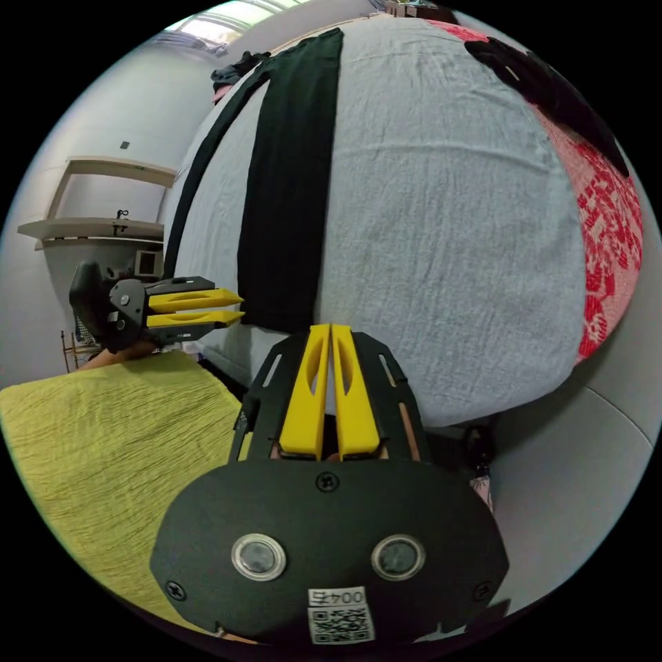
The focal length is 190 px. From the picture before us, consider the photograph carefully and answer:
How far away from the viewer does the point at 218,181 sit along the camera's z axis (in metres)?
0.372

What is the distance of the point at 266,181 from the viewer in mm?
272

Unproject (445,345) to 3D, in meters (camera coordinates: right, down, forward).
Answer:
(0.120, 0.010, 0.184)

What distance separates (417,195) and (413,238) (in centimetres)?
5.7

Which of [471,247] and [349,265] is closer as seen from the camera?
[471,247]

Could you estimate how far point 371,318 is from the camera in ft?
0.723

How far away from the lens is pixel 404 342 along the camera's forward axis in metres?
0.205

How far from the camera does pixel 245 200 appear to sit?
0.305 m

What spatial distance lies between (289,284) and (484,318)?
0.249m

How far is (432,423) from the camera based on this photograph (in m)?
0.208

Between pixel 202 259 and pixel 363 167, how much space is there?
434mm

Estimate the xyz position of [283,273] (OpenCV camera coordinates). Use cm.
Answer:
(-7.2, -9.3, 26.9)

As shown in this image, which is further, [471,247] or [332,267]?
[332,267]

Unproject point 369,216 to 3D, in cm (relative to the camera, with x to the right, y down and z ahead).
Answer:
(4.6, -14.5, 20.5)

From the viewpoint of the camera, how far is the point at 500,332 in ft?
0.503

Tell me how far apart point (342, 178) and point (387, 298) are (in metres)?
0.182

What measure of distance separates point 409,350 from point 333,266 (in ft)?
0.455

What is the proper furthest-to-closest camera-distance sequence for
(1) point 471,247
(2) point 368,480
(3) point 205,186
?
(3) point 205,186
(1) point 471,247
(2) point 368,480

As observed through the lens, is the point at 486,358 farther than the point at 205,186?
No

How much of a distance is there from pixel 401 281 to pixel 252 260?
0.247 meters

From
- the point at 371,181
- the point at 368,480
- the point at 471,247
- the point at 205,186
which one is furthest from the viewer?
the point at 205,186

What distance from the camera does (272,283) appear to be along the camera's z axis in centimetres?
28.2

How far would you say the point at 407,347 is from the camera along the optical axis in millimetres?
204
